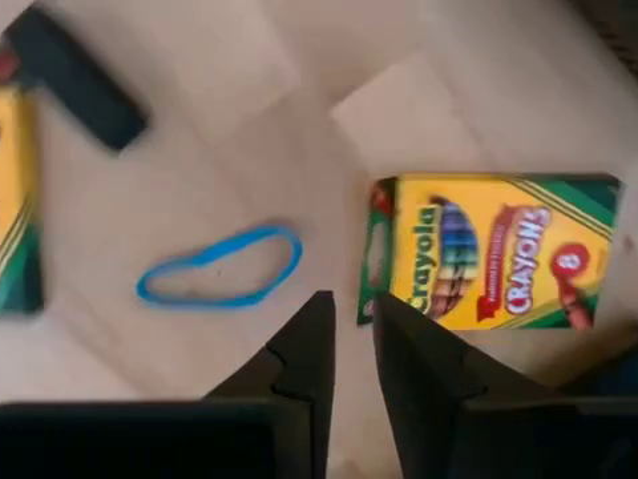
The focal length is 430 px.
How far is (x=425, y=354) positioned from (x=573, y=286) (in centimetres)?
15.9

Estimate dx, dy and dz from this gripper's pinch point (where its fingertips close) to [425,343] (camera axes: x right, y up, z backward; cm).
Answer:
(0.8, 0.0, 3.3)

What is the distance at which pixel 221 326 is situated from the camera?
8.10 inches

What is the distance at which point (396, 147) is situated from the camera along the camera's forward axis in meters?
0.183

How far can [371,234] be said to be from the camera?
0.194 m

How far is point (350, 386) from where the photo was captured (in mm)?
219

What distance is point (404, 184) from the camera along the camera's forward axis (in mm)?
179

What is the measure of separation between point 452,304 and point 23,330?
0.658 ft

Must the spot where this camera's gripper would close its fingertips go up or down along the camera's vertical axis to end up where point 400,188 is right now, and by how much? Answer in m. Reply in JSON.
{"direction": "up", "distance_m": 0.039}

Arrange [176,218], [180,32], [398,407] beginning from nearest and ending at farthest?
[398,407]
[180,32]
[176,218]

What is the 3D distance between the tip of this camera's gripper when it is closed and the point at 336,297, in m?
0.095

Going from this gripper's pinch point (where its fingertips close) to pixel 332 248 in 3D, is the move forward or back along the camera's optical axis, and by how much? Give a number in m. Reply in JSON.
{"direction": "forward", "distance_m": 0.087}

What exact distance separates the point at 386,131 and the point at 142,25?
104mm

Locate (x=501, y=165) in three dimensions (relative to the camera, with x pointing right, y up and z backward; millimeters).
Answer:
(80, 32, -188)

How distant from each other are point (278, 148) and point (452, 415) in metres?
0.140

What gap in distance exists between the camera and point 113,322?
0.664 ft

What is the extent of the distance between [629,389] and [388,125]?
16.5cm

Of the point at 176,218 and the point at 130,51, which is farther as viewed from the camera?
the point at 176,218

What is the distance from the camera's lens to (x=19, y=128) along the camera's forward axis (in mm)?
165

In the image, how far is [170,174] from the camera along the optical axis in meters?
0.182

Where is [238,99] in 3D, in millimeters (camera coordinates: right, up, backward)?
(-32, 57, -174)

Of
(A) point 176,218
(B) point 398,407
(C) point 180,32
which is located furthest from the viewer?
(A) point 176,218

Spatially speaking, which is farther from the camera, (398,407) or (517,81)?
(517,81)

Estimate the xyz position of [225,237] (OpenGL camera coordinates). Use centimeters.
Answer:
(-4.2, 0.1, -19.2)

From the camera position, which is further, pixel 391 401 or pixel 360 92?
pixel 360 92

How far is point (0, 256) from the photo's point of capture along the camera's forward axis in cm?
17.8

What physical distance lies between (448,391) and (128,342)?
183mm
